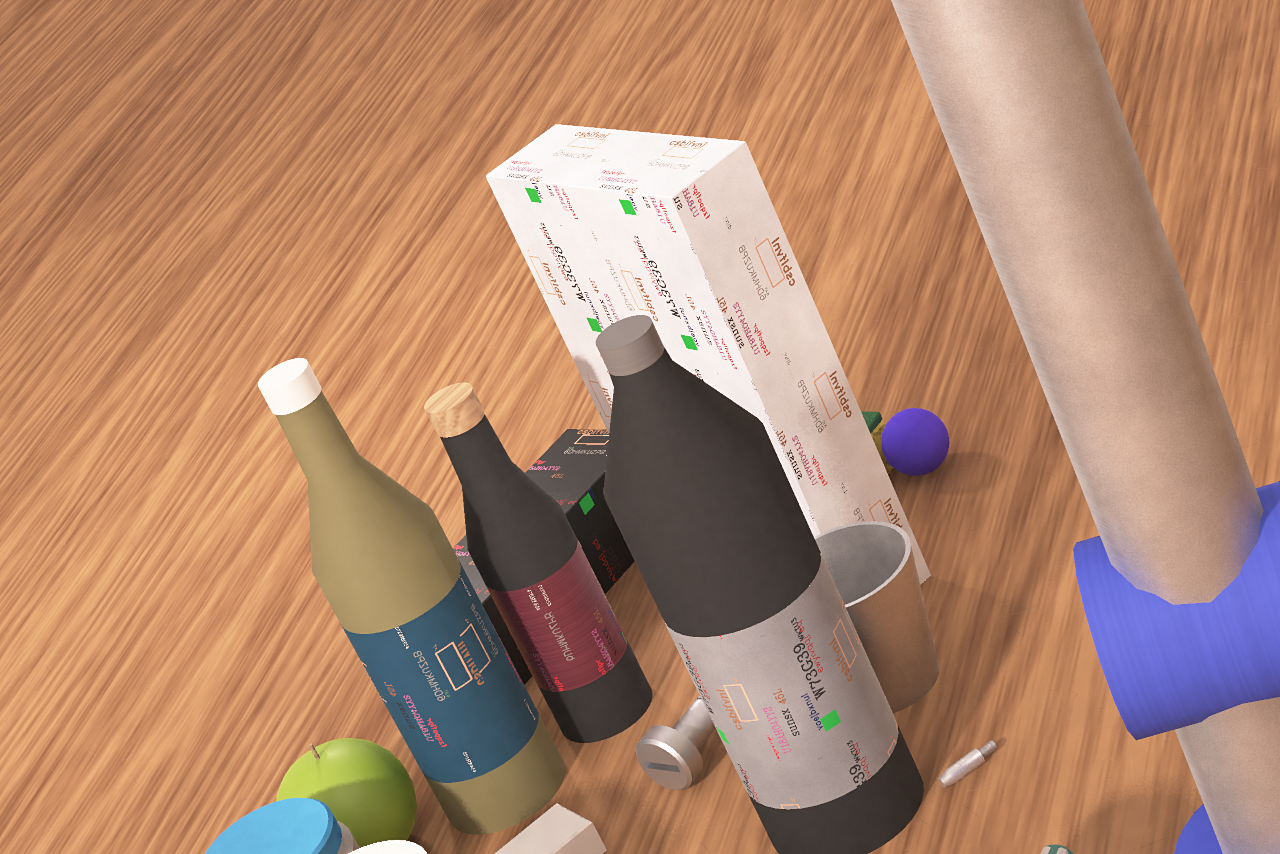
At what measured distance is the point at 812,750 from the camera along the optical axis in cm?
141.8

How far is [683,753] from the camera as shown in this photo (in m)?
1.547

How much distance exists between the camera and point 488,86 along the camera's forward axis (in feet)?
8.906

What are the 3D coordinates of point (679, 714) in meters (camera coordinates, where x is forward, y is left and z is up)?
(1.634, -0.023, -0.170)

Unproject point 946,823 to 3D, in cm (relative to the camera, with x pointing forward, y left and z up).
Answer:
(144.6, -16.0, -20.7)

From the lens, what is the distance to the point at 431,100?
2.747m

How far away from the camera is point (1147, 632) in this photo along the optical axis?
1.184 metres

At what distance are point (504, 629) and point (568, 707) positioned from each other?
0.100 metres

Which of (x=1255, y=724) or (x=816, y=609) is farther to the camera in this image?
(x=816, y=609)

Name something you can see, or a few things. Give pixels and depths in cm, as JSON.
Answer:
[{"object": "bottle", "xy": [540, 579], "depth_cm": 159.1}, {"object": "plug", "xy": [966, 764], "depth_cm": 146.9}]

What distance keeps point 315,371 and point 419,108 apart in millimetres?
531

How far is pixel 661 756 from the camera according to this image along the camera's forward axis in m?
1.553

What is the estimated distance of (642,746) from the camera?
1.558 meters

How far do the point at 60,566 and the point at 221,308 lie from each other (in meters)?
0.404

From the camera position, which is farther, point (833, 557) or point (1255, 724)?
point (833, 557)

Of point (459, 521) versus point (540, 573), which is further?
point (459, 521)

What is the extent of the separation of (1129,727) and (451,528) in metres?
0.825

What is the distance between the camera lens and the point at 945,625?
1601 mm
